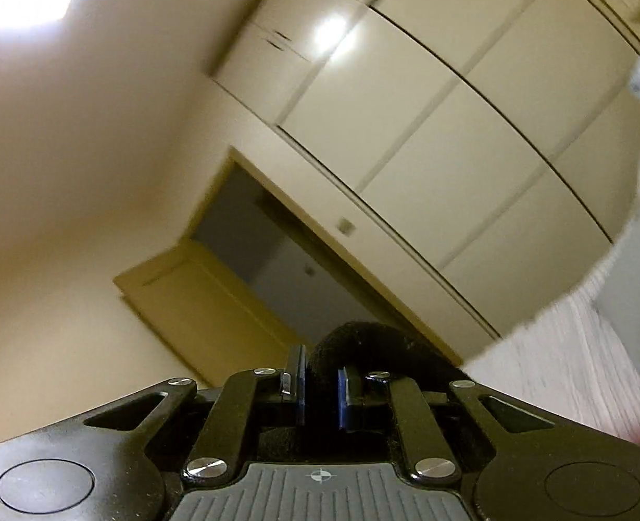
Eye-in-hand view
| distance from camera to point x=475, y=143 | 183cm. |
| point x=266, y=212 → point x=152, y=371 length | 131cm. |
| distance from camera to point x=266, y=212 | 268cm. |
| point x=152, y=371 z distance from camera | 196cm. |
